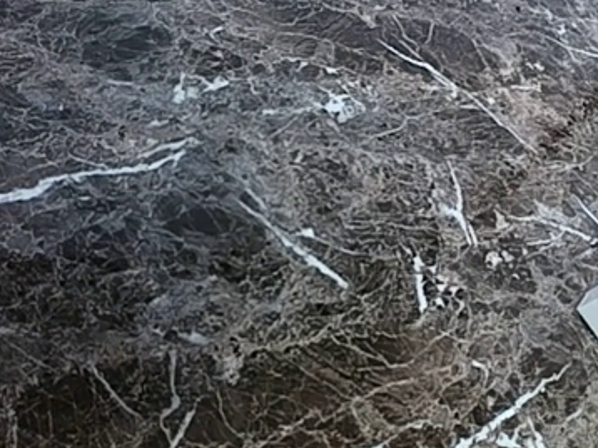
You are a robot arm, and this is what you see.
The spot at pixel <538, 405> appears at a camera distance of 36.0 cm.
Seen from the camera, the spot at pixel <127, 97> lies at a depth of 36.1 cm.
From the viewpoint of this photo, the spot at pixel <303, 131> is 39.6 cm away.
The distance from the camera to the spot at pixel <258, 111> comes out to 39.2 cm.
